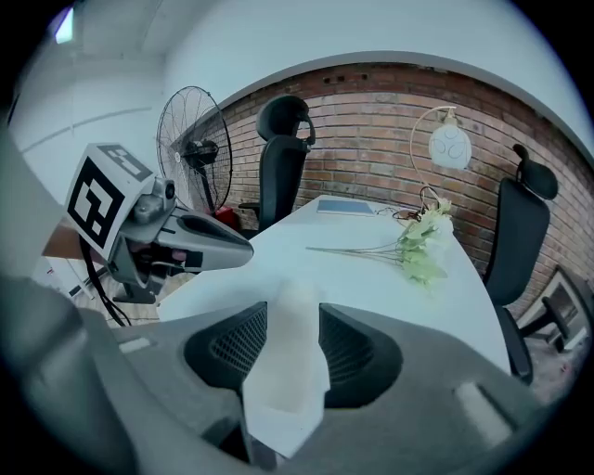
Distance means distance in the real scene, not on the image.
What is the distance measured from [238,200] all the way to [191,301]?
1.23 metres

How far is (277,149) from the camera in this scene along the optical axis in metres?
0.32

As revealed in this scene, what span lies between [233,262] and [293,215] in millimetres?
381

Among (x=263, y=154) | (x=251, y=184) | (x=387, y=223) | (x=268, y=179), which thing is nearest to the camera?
(x=263, y=154)

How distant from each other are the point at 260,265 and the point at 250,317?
20.9cm

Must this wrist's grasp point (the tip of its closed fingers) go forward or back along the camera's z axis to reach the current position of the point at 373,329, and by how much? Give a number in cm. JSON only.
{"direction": "back", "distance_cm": 4.4}

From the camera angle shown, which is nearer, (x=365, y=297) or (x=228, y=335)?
(x=228, y=335)

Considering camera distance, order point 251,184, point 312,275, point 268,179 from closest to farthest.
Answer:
point 312,275
point 268,179
point 251,184

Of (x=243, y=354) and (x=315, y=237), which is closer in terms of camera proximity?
(x=243, y=354)

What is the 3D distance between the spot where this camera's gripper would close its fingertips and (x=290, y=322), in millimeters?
104

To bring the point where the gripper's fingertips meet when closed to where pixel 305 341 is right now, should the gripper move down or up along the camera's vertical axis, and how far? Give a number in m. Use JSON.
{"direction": "down", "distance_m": 0.085}

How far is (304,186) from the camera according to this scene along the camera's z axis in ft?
2.79

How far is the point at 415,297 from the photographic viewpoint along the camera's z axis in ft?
0.63

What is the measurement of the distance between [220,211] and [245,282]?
119.8 cm

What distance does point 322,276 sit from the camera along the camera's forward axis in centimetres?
25.6

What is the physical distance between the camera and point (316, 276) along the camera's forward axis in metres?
0.26

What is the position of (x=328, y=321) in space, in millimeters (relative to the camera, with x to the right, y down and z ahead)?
(24, 63, 93)

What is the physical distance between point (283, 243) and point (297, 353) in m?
0.25

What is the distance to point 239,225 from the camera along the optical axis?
144.7 centimetres

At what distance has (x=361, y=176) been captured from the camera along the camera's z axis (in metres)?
0.65

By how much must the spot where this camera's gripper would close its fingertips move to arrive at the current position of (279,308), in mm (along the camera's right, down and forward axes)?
(-17, 59, 97)

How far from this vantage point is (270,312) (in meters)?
0.20

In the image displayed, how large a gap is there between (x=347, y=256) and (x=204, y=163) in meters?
0.97

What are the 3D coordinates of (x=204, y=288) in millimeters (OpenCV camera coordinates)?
(-173, 99, 233)

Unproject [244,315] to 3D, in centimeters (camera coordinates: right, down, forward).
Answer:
(-3.4, 5.4, 8.4)

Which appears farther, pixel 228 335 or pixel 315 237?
pixel 315 237

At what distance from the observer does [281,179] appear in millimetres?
411
